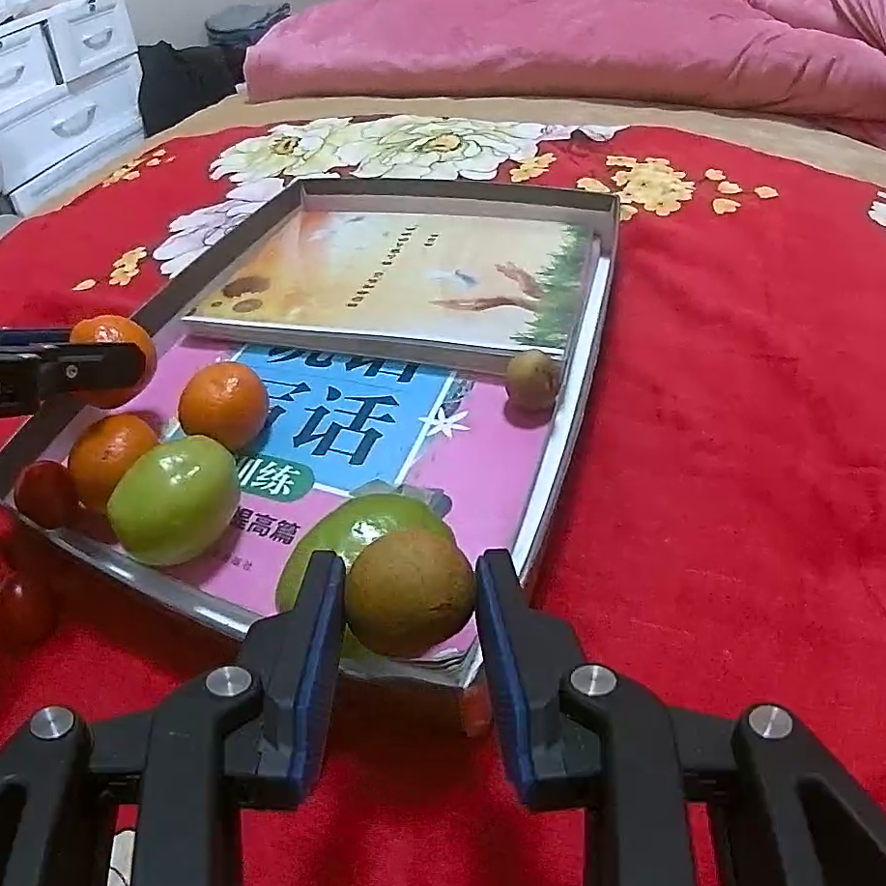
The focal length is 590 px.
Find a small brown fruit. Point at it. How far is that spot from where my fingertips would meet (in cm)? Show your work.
Where the fingertips would meet: pixel (418, 578), depth ≈ 12.9 cm
Small brown fruit: pixel (529, 372), depth ≈ 22.8 cm
Forward = object depth − fingertip depth = 22.8 − 12.9 = 9.9 cm
Right of the fingertips ≈ 4.4 cm
Down from the fingertips ≈ -5.3 cm
Distance = √(forward² + right² + down²) = √(9.9² + 4.4² + (-5.3)²) = 12.1 cm
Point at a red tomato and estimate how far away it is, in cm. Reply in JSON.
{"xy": [46, 490], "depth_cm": 20.6}
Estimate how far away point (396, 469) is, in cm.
22.6
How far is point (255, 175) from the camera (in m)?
0.477
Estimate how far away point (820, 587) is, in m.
0.159
